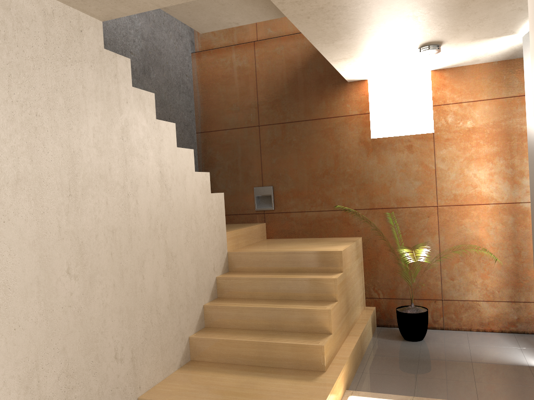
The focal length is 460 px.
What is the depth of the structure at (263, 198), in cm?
515.1
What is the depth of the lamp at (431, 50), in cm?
371.2
